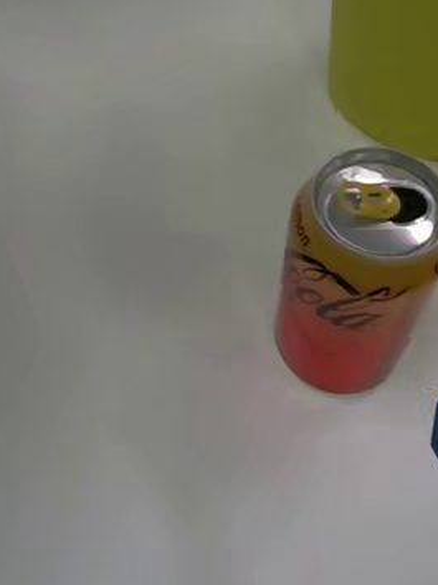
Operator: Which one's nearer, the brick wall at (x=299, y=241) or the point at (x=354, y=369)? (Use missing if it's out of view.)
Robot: missing
Operator: Would you say the can at (x=362, y=273) lies more than 0.1 m from where the camera is? (yes/no)
(Use missing if it's out of view.)
Robot: yes
